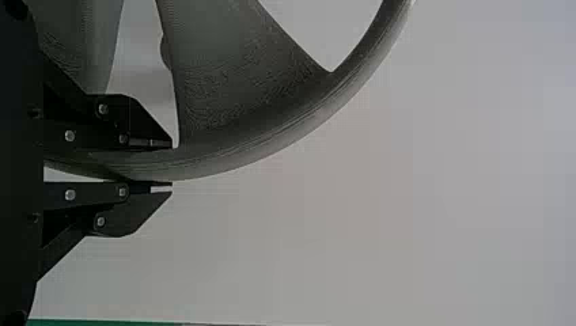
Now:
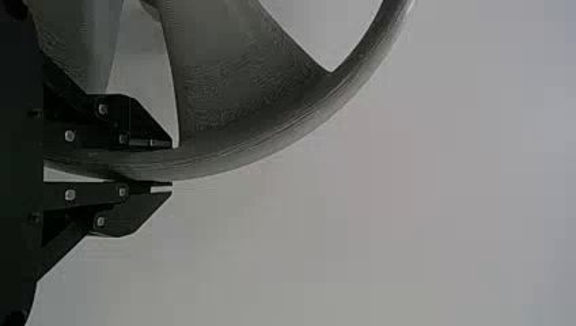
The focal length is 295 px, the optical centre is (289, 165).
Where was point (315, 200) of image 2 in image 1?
[298, 200]
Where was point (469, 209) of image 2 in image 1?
[411, 202]
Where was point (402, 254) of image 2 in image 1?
[363, 237]
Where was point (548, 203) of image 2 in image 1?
[469, 195]
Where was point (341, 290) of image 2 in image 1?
[319, 264]
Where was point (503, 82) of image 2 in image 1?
[432, 108]
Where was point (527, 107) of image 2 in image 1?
[451, 126]
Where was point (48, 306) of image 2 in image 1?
[110, 283]
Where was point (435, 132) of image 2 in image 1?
[383, 147]
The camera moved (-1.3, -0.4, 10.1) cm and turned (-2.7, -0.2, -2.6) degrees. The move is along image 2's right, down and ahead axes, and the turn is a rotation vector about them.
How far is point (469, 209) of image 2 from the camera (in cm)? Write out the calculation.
Same point in image 1: (411, 202)
Lens distortion: small
Without the rotation = (411, 202) rotated by (2.7, 0.2, 2.6) degrees = (410, 193)
Shift in x = 410 - 469 = -59 px
Pixels from centre = 410 - 289 = 121 px
Depth = (focal length × move right - pixels from centre × move ahead) / shift = (295 × (-1.3) - 121 × 10.1) / (-59) = (-383.5 - 1222.1) / (-59) = -1605.6 / (-59) = 27.2 cm
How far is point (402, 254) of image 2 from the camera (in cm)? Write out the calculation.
Same point in image 1: (363, 237)
Lens distortion: small
Without the rotation = (363, 237) rotated by (2.7, 0.2, 2.6) degrees = (360, 226)
Shift in x = 360 - 402 = -42 px
Pixels from centre = 360 - 289 = 71 px
Depth = (focal length × move right - pixels from centre × move ahead) / shift = (295 × (-1.3) - 71 × 10.1) / (-42) = (-383.5 - 717.1) / (-42) = -1100.6 / (-42) = 26.2 cm
